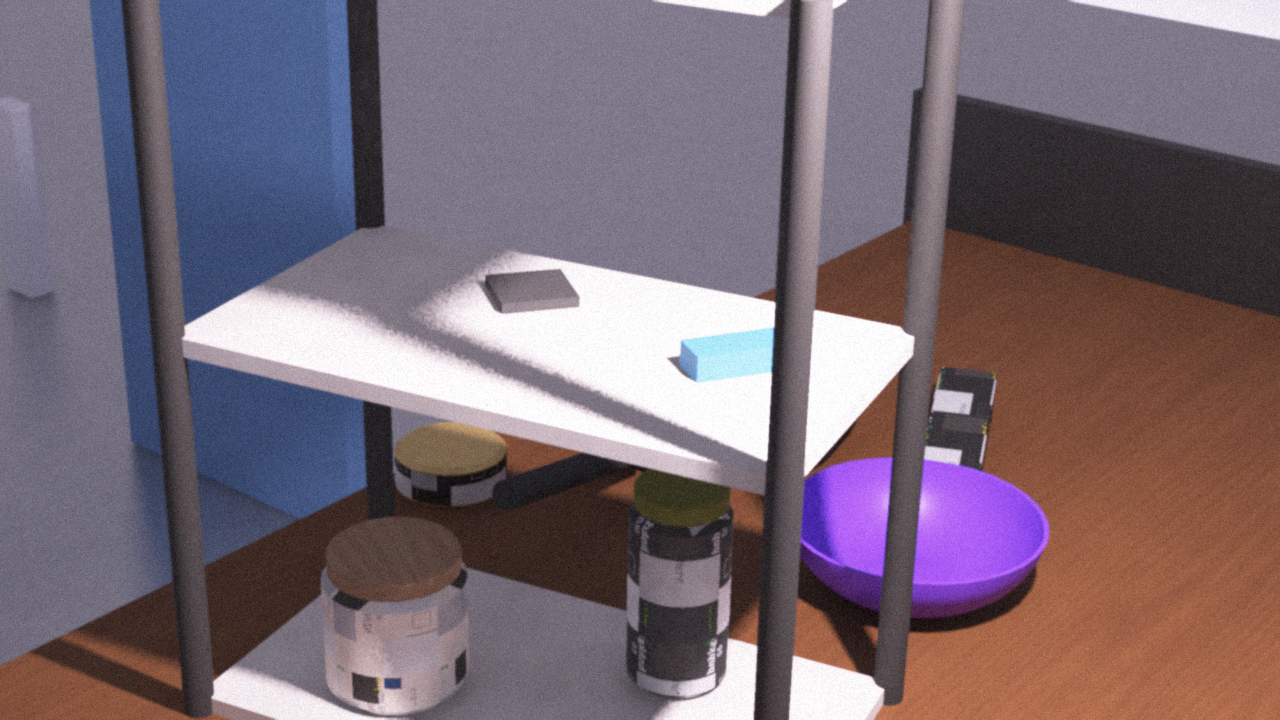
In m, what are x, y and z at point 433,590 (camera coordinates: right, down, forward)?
(-0.124, 0.138, 1.177)

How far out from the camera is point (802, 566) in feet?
4.602

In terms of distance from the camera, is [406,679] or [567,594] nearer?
[406,679]

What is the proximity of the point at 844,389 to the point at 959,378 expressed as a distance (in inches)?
22.18

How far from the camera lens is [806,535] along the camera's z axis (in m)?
1.388

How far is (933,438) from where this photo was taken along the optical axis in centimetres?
151.4

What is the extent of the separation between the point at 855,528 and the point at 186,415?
515 millimetres

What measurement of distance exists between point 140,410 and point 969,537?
1996 millimetres

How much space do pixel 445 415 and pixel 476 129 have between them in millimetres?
3732

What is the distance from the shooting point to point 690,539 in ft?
3.854

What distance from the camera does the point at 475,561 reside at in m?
1.400

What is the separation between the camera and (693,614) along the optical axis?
1197 millimetres

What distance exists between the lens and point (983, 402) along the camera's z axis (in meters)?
1.575

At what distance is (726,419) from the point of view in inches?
40.81

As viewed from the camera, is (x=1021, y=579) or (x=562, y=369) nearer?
(x=562, y=369)

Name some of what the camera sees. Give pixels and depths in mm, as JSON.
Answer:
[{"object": "bowl", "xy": [950, 537], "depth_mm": 1421}]

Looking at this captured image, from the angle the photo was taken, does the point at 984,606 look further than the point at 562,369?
Yes

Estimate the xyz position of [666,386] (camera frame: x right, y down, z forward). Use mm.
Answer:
(14, 14, 1073)
